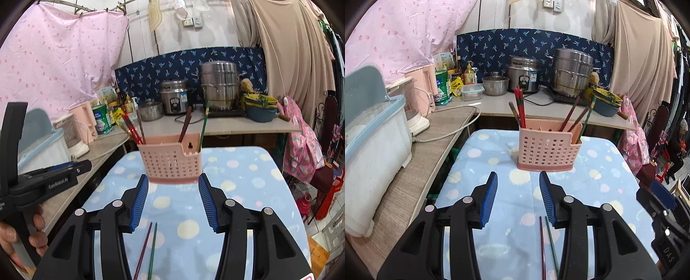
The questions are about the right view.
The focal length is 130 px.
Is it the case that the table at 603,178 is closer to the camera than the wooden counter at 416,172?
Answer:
Nope.
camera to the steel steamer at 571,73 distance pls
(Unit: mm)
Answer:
688mm.
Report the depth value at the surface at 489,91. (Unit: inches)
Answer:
32.3in.
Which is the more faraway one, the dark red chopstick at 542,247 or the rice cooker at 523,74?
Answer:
The rice cooker.
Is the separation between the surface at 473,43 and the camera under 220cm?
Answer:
Yep.
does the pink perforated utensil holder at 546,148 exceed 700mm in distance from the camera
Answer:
Nope.
